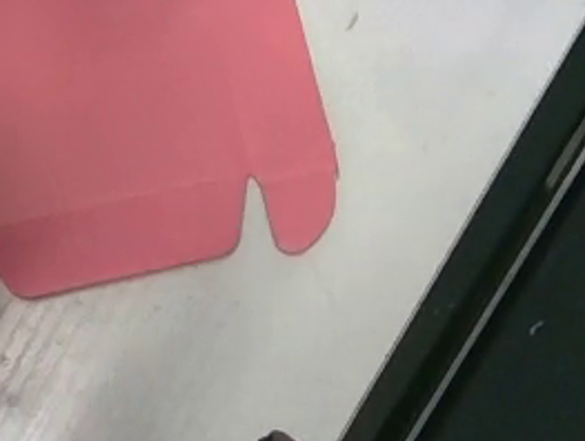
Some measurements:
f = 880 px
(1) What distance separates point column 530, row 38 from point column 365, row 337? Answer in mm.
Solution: Looks like 98 mm.
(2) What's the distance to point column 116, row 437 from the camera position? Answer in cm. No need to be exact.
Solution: It's about 22 cm away.
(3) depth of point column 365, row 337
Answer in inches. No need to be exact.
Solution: Approximately 10 in.
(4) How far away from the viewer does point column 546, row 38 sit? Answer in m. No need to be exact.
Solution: Roughly 0.27 m from the viewpoint.
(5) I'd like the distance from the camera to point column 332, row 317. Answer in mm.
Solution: Close to 242 mm.
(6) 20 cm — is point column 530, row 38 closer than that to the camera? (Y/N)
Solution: N.
